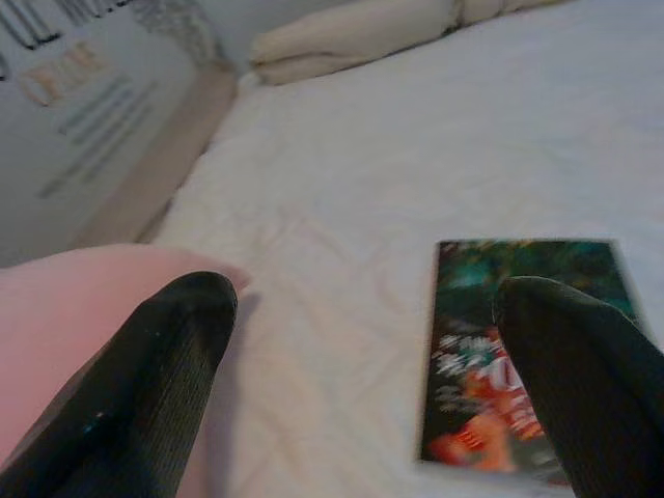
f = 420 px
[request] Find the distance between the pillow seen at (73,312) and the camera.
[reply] Approximately 26.0cm
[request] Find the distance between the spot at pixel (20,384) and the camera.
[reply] Approximately 21.8cm
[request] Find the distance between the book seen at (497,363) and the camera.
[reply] Approximately 29.8cm
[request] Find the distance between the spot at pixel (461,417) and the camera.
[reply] Approximately 27.7cm
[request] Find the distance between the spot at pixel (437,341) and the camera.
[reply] Approximately 32.6cm
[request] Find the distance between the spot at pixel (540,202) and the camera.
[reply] Approximately 43.7cm
